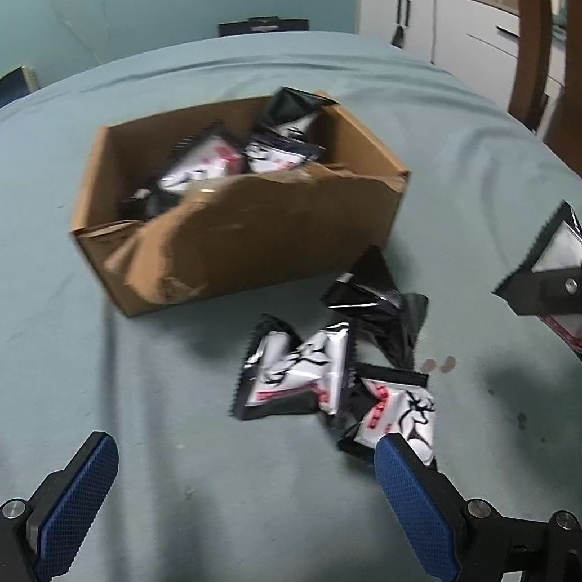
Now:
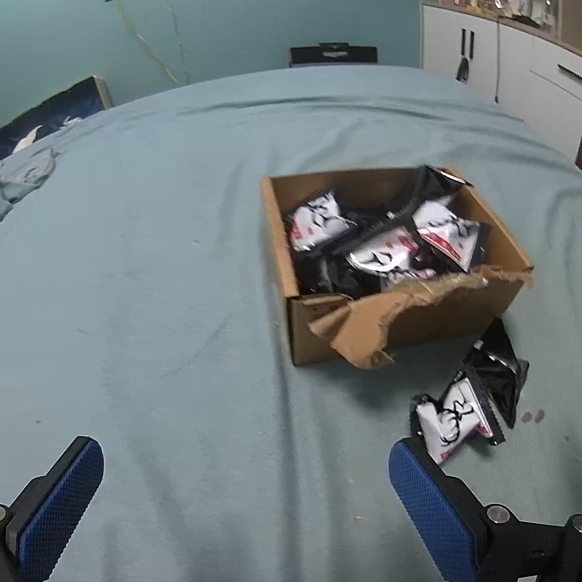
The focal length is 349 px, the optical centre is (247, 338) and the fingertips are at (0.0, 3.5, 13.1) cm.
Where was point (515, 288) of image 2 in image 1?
[390, 203]
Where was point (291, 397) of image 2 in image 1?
[117, 351]
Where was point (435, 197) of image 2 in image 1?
[292, 120]
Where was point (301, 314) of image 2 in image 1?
[95, 250]
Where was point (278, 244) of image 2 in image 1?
[84, 184]
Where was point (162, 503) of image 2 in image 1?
out of view
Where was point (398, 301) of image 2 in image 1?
[180, 212]
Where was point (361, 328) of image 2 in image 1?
[148, 254]
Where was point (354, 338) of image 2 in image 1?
[145, 269]
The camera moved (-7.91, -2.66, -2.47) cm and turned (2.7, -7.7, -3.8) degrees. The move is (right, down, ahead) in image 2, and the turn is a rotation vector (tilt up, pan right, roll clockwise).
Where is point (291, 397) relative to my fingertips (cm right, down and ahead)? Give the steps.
In image 1: (117, 351)
Lens distortion: small
Corrected for the turn = (117, 351) rotated by (-2.7, 7.7, 3.8) degrees = (167, 360)
Shift in x = 167 - 291 = -124 px
Pixels from centre = 167 - 247 = -80 px
Depth = (focal length · move right - pixels from centre · move ahead) / shift = (349 · (-7.91) - (-80) · (-2.47)) / (-124) = (-2760.59 - 197.6) / (-124) = -2958.19 / (-124) = 23.9 cm
Right of the camera = (x - centre x) · depth / focal length = (291 - 247) · 23.9 / 349 = 3.0 cm
Down from the camera = (y - centre y) · depth / focal length = (397 - 338) · 23.9 / 349 = 4.0 cm
From the fingertips = (right, down, depth) - fingertips = (3.0, 4.0, 23.9) - (0.0, 3.5, 13.1) = (3.0, 0.5, 10.8) cm
Between the fingers? no
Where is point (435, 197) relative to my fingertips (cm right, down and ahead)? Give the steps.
In image 1: (292, 120)
Lens distortion: too large to triangulate
Depth by eye ≈ 22.2 cm
Right of the camera ≈ 14.3 cm
Down from the camera ≈ -10.8 cm
From the fingertips = (right, down, depth) - fingertips = (14.3, -10.8, 22.2) - (0.0, 3.5, 13.1) = (14.3, -14.3, 9.1) cm
Between the fingers? no
